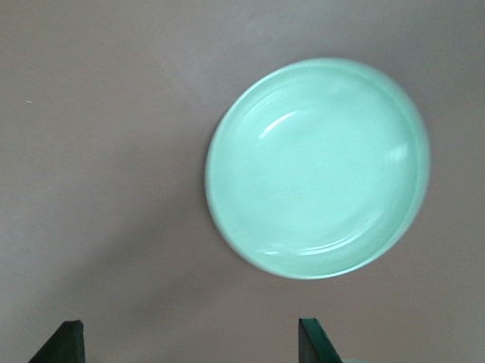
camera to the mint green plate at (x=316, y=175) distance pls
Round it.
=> 35 cm.
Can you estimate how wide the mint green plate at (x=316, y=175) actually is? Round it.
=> 21 cm.
